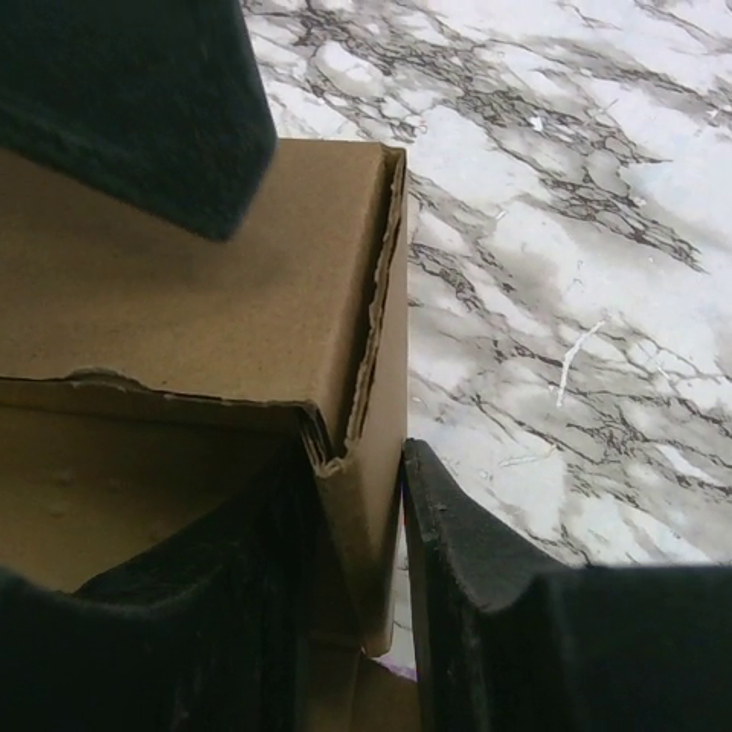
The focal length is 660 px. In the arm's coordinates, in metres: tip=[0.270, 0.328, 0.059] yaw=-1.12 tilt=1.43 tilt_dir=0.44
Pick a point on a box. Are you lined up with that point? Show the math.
Box: at (12, 351)
Where the gripper would land if lowered straight down: (358, 453)
Error right in the picture ≈ -0.046 m
Error up in the picture ≈ -0.020 m, after correcting for the viewing angle (in raw pixels, the point is above the landing spot)
Picture right, in the arm's axes = (cos(yaw), sin(yaw)) = (cos(-1.12), sin(-1.12)) = (0.436, -0.900)
Picture up, in the arm's axes = (-sin(yaw), cos(yaw)) = (0.900, 0.436)
Move = error right × picture right + error up × picture up = -0.046 × (0.436, -0.900) + (-0.020) × (0.900, 0.436) = (-0.038, 0.033) m
Target = tip + move = (0.270, 0.328) + (-0.038, 0.033) = (0.232, 0.361) m
Distance to move = √((-0.038)² + 0.033²) = 0.050 m
Lined up (within 0.02 m)? 0.050 ≥ 0.02, so no
